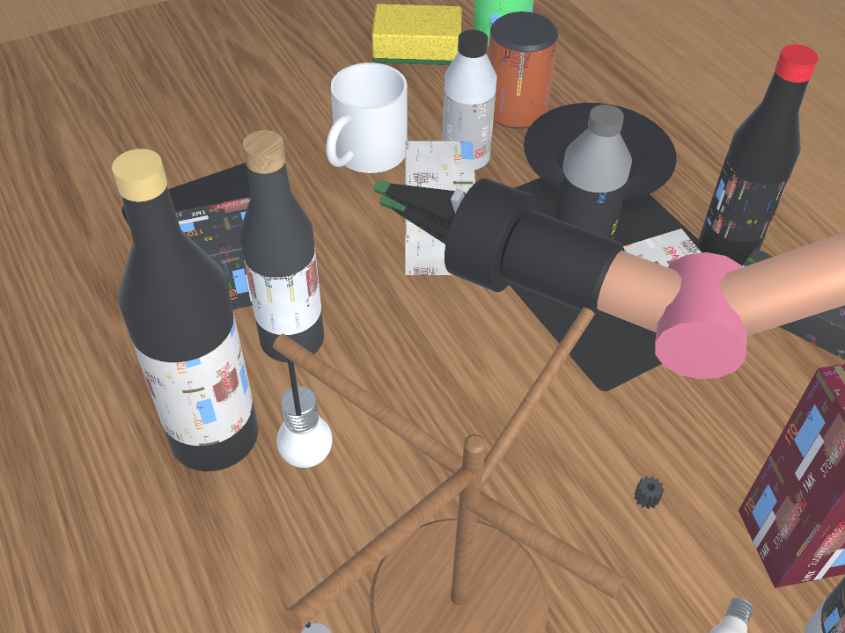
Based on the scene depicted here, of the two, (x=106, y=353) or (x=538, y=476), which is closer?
(x=538, y=476)

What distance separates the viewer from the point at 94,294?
905 millimetres

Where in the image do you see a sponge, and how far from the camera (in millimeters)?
(415, 33), 1128 millimeters

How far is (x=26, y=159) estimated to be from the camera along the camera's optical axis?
1.032m

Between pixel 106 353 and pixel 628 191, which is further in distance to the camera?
pixel 628 191

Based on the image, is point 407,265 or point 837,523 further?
point 407,265

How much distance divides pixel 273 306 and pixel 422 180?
0.212 metres

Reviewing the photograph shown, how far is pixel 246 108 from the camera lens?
3.593ft

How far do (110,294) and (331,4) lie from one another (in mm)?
546

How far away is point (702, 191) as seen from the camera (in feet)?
3.323

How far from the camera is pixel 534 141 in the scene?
3.415ft

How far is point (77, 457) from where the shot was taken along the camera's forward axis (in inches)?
31.03

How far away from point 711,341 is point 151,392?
0.414 meters

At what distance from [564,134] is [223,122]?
1.284ft

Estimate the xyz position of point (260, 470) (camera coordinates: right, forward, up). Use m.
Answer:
(-0.136, 0.782, -0.129)

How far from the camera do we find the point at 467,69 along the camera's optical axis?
0.940 metres

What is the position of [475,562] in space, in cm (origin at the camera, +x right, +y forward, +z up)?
(4.1, 71.7, -18.8)

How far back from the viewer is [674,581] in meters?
0.724
